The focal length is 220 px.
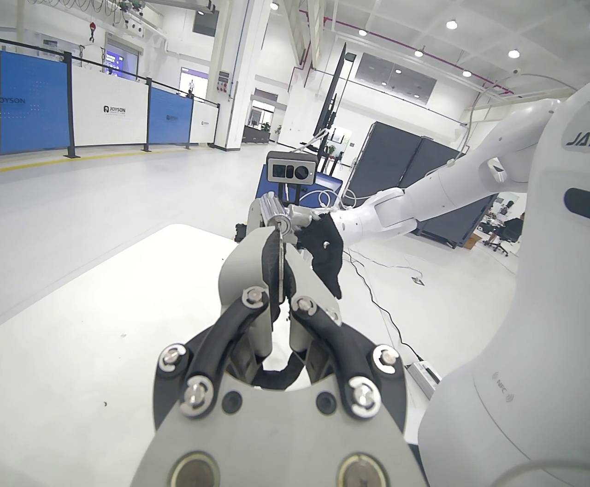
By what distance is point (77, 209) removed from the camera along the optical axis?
1.729m

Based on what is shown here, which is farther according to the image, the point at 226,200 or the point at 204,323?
the point at 226,200

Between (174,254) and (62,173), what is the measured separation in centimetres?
265.8

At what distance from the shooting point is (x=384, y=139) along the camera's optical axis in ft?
11.119

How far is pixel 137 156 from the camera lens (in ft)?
11.258

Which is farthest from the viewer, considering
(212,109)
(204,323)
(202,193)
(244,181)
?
(212,109)

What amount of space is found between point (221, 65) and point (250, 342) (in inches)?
230.65

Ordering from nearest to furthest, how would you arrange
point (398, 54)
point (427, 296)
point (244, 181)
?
point (427, 296)
point (244, 181)
point (398, 54)

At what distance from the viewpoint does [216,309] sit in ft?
1.634

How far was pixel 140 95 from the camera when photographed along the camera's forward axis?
3.241 meters

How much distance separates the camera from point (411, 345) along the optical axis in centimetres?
149.9

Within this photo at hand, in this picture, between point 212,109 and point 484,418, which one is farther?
point 212,109

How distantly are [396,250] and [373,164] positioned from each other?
1.468 meters

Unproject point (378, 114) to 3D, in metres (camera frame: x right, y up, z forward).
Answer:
(2.691, 3.704, 6.007)

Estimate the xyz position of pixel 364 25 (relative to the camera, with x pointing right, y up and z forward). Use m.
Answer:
(2.082, 5.576, 5.143)

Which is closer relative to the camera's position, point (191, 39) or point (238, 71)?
point (238, 71)

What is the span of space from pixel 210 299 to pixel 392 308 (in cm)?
174.8

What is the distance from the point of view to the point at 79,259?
1.291 meters

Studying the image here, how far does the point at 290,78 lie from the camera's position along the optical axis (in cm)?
620.2

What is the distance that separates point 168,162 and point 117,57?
2.920m

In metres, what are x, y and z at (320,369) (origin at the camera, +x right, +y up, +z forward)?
(0.014, -0.046, 0.082)

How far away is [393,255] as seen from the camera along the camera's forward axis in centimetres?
289.9

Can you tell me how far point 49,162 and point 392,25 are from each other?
23.639 ft
